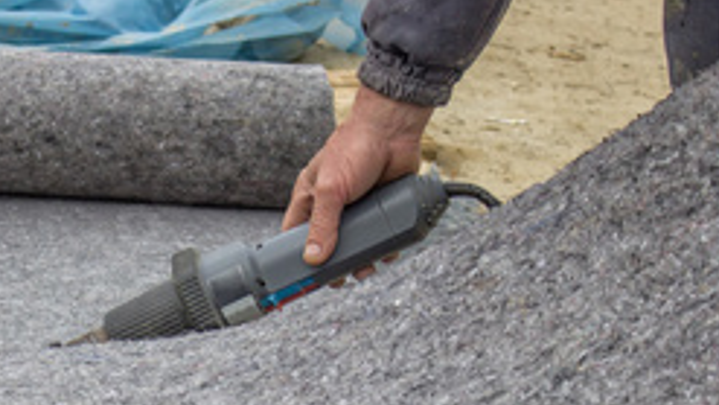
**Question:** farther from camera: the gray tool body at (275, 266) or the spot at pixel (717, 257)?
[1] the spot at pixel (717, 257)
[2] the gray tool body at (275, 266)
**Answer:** [2]

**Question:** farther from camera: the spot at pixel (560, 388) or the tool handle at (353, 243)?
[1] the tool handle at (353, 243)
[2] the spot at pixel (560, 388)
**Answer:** [1]

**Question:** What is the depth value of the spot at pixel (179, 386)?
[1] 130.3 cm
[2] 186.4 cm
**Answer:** [2]

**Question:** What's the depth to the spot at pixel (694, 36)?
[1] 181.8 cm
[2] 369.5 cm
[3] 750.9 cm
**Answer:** [1]

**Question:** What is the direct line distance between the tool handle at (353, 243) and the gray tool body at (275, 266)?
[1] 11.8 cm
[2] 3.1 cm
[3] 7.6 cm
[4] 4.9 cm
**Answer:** [3]

